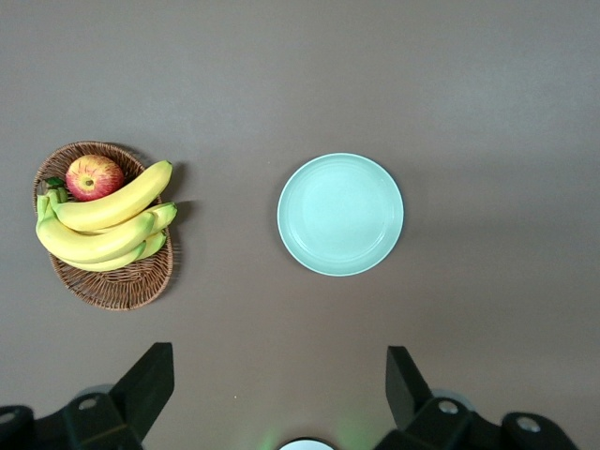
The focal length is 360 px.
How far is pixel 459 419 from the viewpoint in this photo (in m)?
0.10

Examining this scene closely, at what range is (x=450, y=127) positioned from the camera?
563mm

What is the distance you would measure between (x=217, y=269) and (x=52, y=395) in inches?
16.57

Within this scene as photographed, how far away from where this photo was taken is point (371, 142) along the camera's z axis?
0.57 meters

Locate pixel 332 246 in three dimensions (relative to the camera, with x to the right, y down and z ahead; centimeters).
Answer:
(4.9, 2.8, 60.7)

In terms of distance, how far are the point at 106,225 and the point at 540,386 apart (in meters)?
0.79

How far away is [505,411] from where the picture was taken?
2.229 feet

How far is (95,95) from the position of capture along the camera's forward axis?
55.9 centimetres

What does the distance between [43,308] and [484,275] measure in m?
0.78

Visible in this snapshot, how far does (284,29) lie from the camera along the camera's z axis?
0.53 m

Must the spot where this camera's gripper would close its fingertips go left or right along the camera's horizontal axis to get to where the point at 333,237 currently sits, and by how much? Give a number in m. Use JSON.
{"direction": "right", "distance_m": 0.061}

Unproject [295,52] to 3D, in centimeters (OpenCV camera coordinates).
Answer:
(-1.1, -26.4, 54.0)

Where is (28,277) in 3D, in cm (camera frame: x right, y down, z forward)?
(-48.4, 8.5, 63.4)

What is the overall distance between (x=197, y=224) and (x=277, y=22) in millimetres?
335

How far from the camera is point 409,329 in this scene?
0.65 m

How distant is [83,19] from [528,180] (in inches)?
28.61

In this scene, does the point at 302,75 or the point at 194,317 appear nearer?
the point at 302,75

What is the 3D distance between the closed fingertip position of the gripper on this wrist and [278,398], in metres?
0.58

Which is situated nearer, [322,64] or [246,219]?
[322,64]

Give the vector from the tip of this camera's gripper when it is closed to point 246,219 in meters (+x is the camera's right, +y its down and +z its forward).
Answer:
(-0.084, -0.078, 0.440)

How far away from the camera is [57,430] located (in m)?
0.10

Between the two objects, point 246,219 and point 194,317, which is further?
point 194,317

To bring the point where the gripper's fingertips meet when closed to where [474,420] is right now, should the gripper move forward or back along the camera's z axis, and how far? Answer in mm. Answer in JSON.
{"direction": "back", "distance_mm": 62}

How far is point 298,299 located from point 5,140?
0.54 metres

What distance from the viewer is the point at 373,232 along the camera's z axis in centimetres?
59.9
